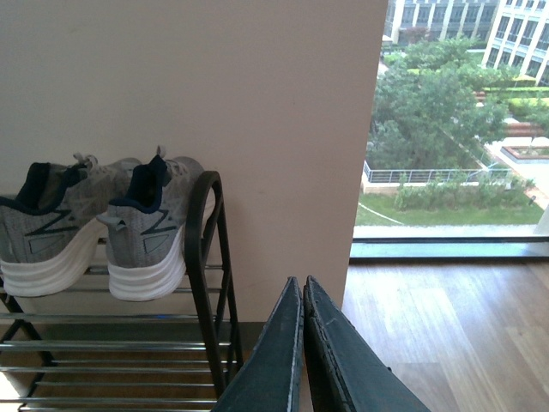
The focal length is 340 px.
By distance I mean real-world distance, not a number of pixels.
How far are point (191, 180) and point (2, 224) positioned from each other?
0.205m

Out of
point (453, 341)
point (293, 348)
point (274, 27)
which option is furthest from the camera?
point (453, 341)

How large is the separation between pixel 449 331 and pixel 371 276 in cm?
25.8

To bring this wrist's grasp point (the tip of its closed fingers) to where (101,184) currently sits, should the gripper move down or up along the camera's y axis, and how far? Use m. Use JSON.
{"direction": "up", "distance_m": 0.051}

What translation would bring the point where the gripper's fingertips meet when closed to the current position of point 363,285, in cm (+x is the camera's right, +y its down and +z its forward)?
(26.3, 20.8, 94.4)

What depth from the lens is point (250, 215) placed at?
61.3 cm

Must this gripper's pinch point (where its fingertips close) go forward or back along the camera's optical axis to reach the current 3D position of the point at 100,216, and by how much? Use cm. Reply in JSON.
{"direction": "forward", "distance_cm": 19.4}

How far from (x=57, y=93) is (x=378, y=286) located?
931mm

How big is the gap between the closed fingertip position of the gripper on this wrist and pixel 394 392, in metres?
0.044

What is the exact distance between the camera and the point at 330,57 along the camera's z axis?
47.7cm

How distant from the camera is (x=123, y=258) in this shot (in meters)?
0.324

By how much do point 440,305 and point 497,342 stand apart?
157 millimetres

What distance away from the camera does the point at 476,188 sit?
3.556 ft

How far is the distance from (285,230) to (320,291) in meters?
0.544

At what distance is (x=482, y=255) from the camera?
1110 millimetres

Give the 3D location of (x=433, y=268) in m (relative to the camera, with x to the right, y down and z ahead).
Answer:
(0.513, 0.188, 1.098)

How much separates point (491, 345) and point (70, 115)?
1.078 m

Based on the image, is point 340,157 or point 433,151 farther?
point 433,151

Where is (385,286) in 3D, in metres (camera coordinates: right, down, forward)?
(0.339, 0.233, 1.041)

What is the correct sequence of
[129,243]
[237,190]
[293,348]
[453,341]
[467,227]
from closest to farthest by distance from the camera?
[293,348]
[129,243]
[237,190]
[453,341]
[467,227]

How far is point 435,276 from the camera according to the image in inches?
42.16

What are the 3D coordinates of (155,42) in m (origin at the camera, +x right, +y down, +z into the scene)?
(-0.165, -0.232, 0.470)

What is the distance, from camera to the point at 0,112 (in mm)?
522

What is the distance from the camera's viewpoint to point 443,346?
88.7 centimetres

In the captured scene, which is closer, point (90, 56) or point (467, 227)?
point (90, 56)

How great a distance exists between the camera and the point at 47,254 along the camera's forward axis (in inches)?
13.43

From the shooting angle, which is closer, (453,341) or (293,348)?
(293,348)
